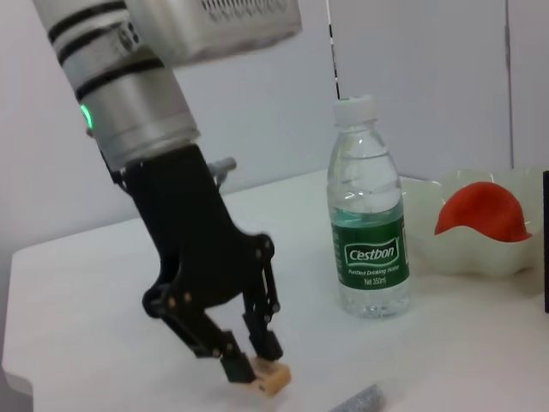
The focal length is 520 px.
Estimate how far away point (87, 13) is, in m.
0.254
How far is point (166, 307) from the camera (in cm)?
26.7
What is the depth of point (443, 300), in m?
0.438
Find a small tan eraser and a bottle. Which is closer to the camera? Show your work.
Small tan eraser: at (273, 375), depth ≈ 31.8 cm
Bottle: at (364, 193), depth ≈ 39.6 cm
Depths: 31.8 < 39.6
Answer: small tan eraser
